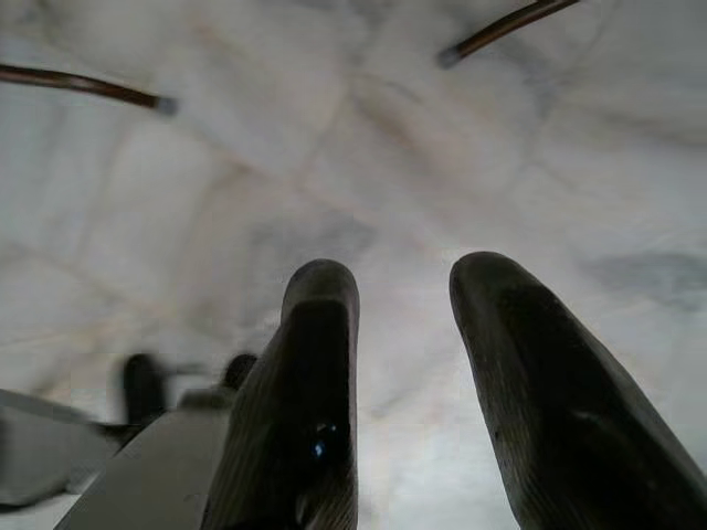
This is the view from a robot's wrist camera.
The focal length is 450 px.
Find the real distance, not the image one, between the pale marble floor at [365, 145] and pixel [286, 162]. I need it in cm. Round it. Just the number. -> 12
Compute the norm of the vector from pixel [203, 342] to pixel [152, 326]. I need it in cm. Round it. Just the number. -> 8
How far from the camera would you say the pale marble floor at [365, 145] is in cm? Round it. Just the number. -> 66
